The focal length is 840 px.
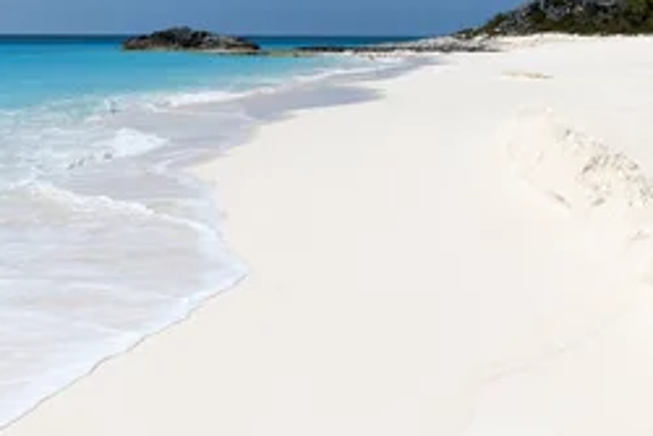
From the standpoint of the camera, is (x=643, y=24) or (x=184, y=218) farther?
(x=643, y=24)

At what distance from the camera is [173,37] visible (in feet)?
209

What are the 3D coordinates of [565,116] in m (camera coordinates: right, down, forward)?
(2.15, -0.95, 7.73)

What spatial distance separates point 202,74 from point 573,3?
1367 inches

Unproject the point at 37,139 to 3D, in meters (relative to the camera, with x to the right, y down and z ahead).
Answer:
(-3.83, -1.04, 10.81)

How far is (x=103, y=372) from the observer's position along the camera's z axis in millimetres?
3329

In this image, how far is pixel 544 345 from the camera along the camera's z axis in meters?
3.40

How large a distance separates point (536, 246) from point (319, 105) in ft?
32.8

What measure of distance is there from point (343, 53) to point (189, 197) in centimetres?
4753

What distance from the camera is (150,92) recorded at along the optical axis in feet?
67.0

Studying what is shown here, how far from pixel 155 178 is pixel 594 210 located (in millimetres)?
4155

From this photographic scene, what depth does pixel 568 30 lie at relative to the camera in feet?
181

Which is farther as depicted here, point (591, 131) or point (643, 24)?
point (643, 24)

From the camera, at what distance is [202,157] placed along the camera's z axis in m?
8.96

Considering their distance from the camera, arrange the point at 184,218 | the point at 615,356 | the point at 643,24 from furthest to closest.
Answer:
the point at 643,24
the point at 184,218
the point at 615,356

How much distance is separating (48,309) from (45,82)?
23099 mm

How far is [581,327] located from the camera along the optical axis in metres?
3.56

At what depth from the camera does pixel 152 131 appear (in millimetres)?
11551

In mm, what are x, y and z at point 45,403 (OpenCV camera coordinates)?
(-1012, 656, 3048)

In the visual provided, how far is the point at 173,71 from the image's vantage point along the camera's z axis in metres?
32.8

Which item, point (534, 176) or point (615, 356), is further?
point (534, 176)

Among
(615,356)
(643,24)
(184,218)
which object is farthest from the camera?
(643,24)

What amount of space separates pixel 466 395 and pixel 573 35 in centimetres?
4936
